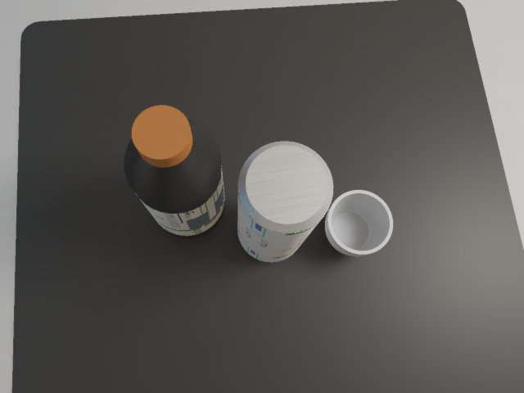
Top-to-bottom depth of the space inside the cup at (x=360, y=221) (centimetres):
4
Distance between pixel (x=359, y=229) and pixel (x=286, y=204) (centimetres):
15
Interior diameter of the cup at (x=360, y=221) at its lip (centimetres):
4
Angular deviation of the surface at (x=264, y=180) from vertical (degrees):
90
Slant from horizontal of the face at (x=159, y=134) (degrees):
0
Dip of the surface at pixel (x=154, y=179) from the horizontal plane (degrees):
62
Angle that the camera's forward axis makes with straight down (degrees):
15
